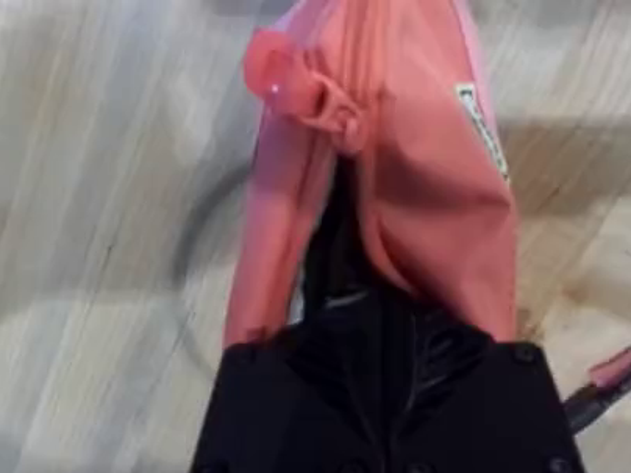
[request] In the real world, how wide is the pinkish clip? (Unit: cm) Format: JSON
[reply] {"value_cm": 1.7}
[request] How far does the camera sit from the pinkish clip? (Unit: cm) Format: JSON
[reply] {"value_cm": 17.0}
